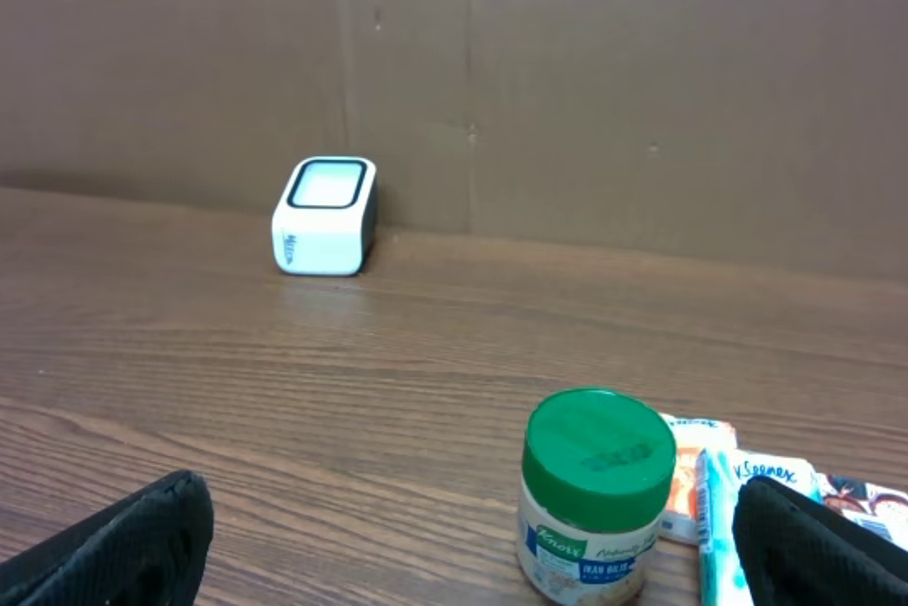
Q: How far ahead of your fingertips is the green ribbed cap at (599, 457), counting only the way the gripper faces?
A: About 108 mm
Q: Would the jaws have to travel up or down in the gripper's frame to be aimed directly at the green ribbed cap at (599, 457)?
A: Down
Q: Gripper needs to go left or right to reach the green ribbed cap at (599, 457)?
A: Right
